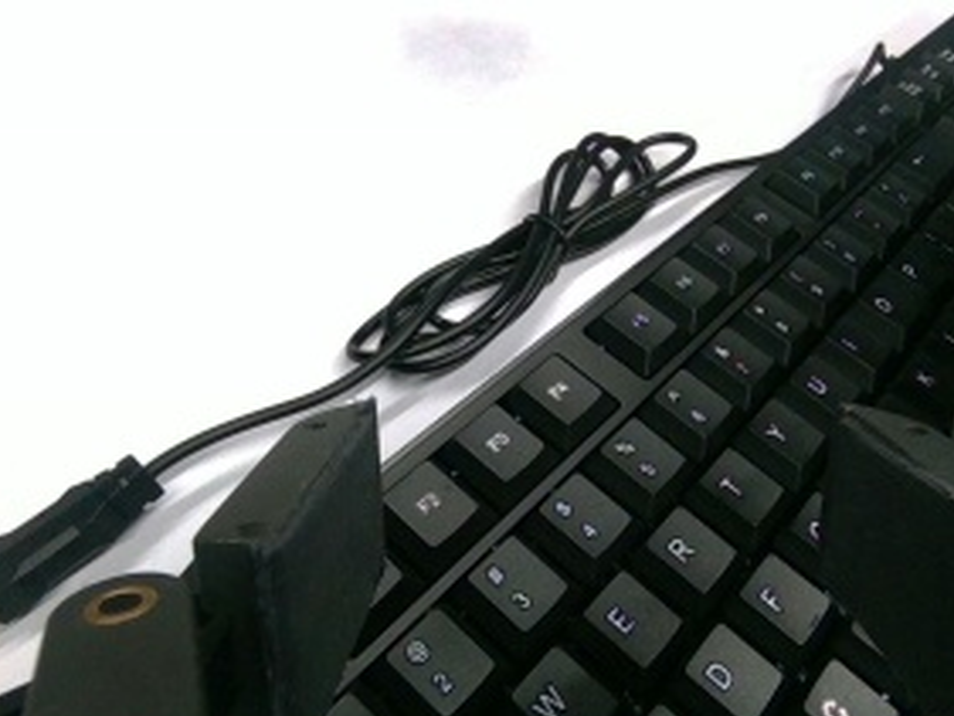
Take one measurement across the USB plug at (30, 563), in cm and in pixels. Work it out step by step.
Physical span ≈ 1.3 cm
Edge pixels: (10, 532), (47, 589)
Span in pixels = √((47 − 10)² + (589 − 532)²) = 68 px
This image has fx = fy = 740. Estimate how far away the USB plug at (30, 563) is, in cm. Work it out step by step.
Depth = focal length × physical span ÷ span in pixels = 740 × 1.3 ÷ 68 = 14.1 cm
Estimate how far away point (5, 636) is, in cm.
13.4
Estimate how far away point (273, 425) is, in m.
0.167
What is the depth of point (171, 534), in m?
0.149
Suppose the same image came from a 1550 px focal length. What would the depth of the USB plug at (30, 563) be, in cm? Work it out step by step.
Depth = focal length × physical span ÷ span in pixels = 1550 × 1.3 ÷ 68 = 29.6 cm
